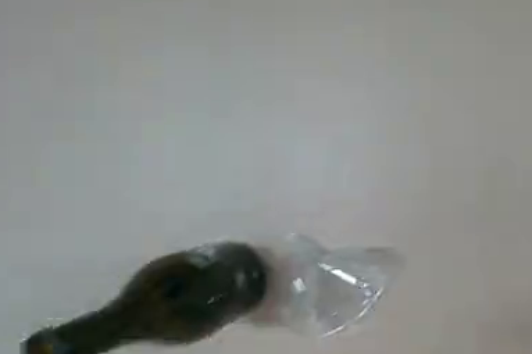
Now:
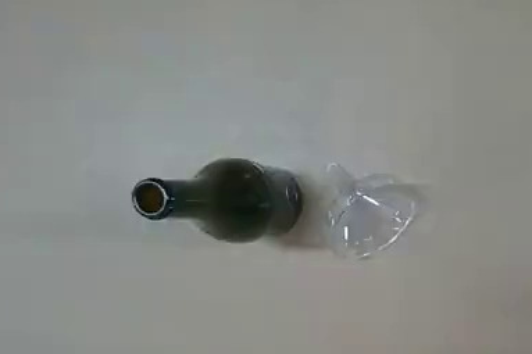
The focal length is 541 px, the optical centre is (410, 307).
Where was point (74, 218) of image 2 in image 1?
[34, 313]
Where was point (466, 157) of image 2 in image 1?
[437, 214]
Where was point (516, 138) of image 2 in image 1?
[491, 187]
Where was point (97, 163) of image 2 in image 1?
[51, 254]
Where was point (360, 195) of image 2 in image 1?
[326, 264]
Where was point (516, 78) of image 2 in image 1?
[484, 122]
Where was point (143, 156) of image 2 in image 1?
[96, 243]
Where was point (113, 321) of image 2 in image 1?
out of view
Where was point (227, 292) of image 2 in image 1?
out of view
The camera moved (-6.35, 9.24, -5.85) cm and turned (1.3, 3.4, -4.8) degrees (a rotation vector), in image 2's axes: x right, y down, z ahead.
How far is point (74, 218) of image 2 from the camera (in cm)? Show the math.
In image 1: (34, 313)
Lens distortion: small
Corrected for the turn = (34, 313) rotated by (-1.3, -3.4, 4.8) degrees = (-15, 292)
Shift in x = -15 − 74 = -89 px
Pixels from centre = -15 − 410 = -425 px
Depth = (focal length × move right − pixels from centre × move ahead) / shift = (541 × (-6.35) − (-425) × (-5.85)) / (-89) = (-3435.35 − 2486.25) / (-89) = -5921.6 / (-89) = 66.5 cm
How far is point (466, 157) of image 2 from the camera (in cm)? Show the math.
In image 1: (437, 214)
Lens distortion: small
Corrected for the turn = (437, 214) rotated by (-1.3, -3.4, 4.8) degrees = (412, 228)
Shift in y = 228 − 157 = 71 px
Pixels from centre = 228 − 307 = -79 px
Depth = (focal length × move down − pixels from centre × move ahead) / shift = (541 × 9.24 − (-79) × (-5.85)) / 71 = (4998.84 − 462.15) / 71 = 4536.69 / 71 = 63.9 cm
